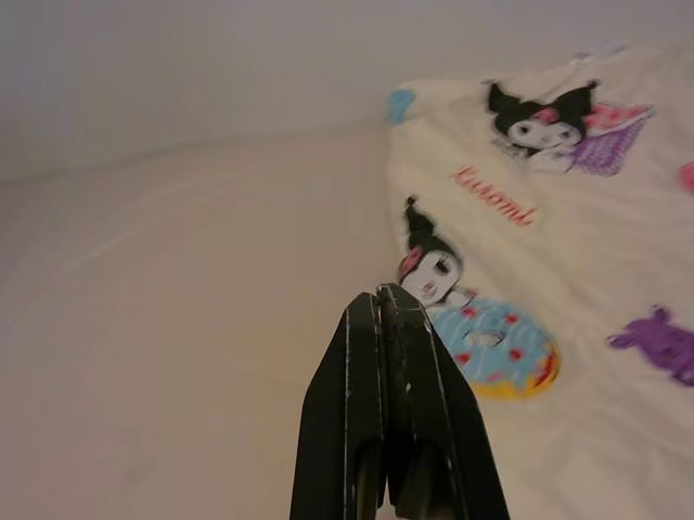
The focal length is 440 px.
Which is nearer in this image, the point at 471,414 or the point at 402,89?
the point at 471,414

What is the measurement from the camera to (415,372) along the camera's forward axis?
0.073m

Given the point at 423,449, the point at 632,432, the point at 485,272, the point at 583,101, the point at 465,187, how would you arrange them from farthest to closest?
the point at 583,101, the point at 465,187, the point at 485,272, the point at 632,432, the point at 423,449

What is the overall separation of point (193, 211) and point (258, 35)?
1.168 feet

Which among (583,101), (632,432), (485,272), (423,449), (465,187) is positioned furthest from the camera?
(583,101)

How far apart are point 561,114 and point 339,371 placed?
2.656 feet

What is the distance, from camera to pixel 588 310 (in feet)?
1.566

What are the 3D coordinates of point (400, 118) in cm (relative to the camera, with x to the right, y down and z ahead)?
(9.6, -26.4, 83.4)

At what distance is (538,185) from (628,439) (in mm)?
384

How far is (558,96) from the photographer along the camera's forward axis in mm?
778

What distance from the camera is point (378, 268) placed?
24.24 inches

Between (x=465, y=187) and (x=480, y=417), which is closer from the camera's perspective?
(x=480, y=417)

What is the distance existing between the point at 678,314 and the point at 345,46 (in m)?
0.694

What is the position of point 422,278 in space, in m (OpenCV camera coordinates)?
(0.082, 0.021, 0.504)

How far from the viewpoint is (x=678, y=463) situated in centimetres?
35.2

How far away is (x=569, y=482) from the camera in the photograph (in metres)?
0.335

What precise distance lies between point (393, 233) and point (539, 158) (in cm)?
26.2

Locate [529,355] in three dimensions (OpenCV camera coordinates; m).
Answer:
(0.172, 0.092, 0.426)

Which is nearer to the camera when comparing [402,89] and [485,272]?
[485,272]

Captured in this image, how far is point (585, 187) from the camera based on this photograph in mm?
629

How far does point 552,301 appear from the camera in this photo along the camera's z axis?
1.627ft

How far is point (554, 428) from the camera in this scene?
36.8 centimetres

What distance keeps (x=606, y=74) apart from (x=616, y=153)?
21.6cm
